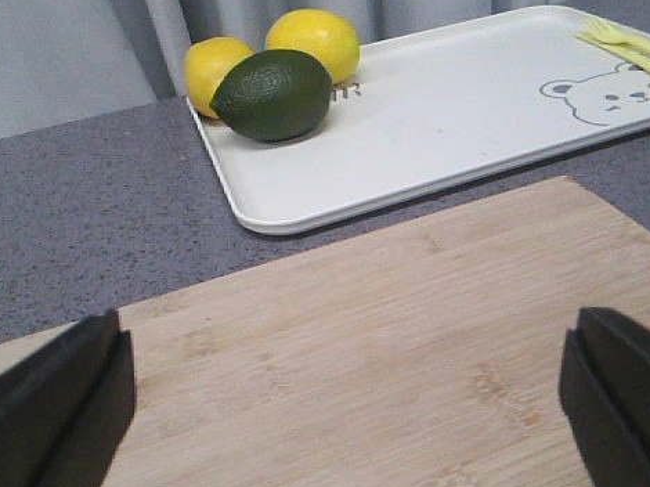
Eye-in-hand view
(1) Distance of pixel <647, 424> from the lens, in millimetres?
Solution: About 85 millimetres from the camera.
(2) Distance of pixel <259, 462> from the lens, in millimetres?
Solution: About 249 millimetres from the camera.
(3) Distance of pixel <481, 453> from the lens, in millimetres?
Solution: About 239 millimetres from the camera.
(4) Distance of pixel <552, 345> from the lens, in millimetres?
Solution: About 276 millimetres from the camera.
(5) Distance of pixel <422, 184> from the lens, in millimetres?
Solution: About 398 millimetres from the camera.
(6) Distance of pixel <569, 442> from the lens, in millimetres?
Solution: About 238 millimetres from the camera.
